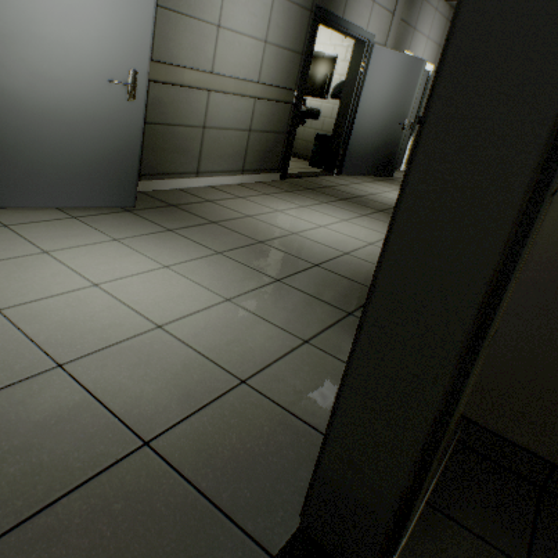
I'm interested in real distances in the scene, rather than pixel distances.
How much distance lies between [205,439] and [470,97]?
1.22 metres

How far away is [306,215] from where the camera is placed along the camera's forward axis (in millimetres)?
4558

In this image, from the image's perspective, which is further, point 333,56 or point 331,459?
point 333,56

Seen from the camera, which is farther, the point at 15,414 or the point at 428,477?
the point at 15,414

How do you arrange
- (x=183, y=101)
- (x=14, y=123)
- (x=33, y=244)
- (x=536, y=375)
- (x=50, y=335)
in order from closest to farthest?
(x=536, y=375), (x=50, y=335), (x=33, y=244), (x=14, y=123), (x=183, y=101)

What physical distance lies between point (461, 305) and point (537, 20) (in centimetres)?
49

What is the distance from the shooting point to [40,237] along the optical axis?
264cm

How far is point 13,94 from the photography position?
261cm

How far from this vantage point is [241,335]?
2116 mm

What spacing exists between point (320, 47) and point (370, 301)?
8.21 meters

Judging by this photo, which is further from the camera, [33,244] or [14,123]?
[14,123]

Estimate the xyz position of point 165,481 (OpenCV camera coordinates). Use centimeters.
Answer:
(-33, 58, 129)

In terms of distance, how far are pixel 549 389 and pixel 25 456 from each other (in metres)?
1.65

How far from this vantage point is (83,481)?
122 centimetres

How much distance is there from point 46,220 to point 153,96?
5.37 ft

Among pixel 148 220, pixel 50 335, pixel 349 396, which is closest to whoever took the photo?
pixel 349 396

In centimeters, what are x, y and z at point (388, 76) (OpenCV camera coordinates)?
(173, -328, 721)

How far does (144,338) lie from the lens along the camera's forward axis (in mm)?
1906

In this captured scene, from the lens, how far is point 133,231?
3.07 metres

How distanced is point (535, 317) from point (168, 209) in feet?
9.58

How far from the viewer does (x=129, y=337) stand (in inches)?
74.3

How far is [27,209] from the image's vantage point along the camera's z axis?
3027 millimetres

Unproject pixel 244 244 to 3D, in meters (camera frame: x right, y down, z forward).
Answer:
(-0.27, -0.27, 3.33)
